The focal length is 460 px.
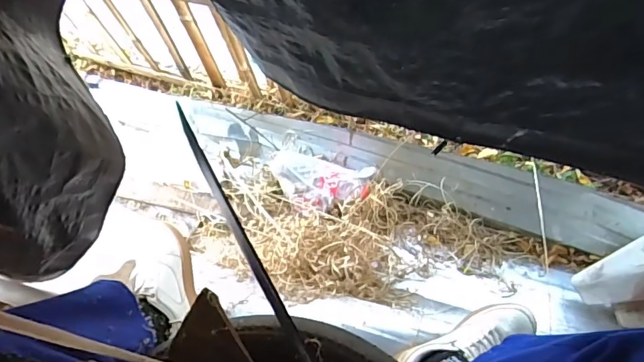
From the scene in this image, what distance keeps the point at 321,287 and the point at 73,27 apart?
1011 mm

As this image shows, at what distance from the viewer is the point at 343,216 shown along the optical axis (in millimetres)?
1021

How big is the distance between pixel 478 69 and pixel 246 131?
0.711m

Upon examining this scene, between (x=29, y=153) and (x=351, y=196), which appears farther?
(x=351, y=196)

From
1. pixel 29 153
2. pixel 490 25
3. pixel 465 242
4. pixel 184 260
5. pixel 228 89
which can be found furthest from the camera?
pixel 228 89

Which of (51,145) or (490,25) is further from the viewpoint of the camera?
(51,145)

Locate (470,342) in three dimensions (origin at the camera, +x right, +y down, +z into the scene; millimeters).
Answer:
(248, 270, 760)

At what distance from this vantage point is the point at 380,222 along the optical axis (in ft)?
3.382

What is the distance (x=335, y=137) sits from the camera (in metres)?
1.064

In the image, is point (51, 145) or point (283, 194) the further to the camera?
point (283, 194)

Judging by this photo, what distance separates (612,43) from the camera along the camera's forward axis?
1.440 ft

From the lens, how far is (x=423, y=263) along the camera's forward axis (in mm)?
1004

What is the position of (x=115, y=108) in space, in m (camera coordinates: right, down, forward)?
(-0.543, -0.190, 1.198)

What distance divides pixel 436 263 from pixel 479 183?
20.3 cm

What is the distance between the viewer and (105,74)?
1.357 m

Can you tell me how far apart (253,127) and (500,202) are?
59.9 cm

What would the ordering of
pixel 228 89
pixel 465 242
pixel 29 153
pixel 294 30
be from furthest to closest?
pixel 228 89
pixel 465 242
pixel 29 153
pixel 294 30

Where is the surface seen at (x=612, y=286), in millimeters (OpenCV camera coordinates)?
(553, 202, 869)

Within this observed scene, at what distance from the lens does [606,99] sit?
49.2cm

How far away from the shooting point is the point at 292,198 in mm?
1050

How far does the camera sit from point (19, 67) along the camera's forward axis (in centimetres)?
56.5

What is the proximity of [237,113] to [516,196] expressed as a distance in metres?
0.664

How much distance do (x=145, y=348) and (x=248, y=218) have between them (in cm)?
41.3
